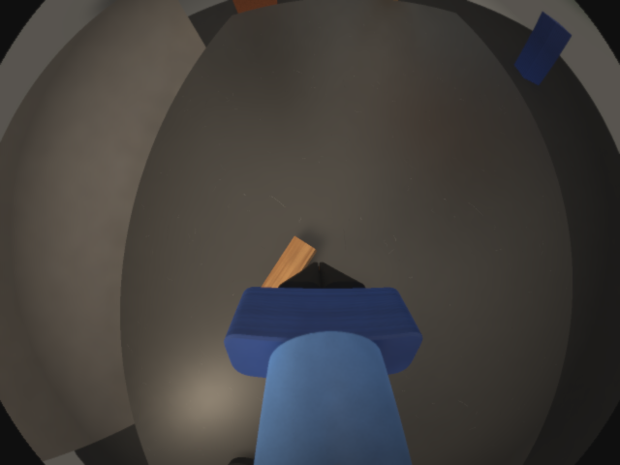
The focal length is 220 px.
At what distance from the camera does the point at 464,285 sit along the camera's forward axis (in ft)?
0.723

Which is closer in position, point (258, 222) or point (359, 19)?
point (258, 222)

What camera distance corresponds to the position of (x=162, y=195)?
1.041 ft

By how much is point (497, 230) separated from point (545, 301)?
0.160m

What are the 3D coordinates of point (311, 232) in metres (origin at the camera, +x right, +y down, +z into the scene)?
(0.002, 0.001, 0.264)

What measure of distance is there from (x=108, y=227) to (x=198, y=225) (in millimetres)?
369

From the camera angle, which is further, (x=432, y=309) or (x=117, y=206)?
(x=117, y=206)

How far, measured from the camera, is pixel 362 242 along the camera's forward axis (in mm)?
252

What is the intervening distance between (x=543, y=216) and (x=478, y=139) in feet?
0.574

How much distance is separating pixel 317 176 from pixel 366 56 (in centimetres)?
29.9

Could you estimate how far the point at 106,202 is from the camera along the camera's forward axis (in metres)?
0.382

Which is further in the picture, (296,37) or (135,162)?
(135,162)

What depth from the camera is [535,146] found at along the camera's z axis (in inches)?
9.34

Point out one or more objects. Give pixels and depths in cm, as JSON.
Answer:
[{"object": "block", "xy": [290, 263], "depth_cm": 24.4}]

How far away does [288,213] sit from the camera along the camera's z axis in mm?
274

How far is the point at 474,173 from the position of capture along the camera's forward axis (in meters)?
0.248

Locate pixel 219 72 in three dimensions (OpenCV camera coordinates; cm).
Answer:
(-20.8, -36.9, 38.0)

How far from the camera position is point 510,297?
0.203m
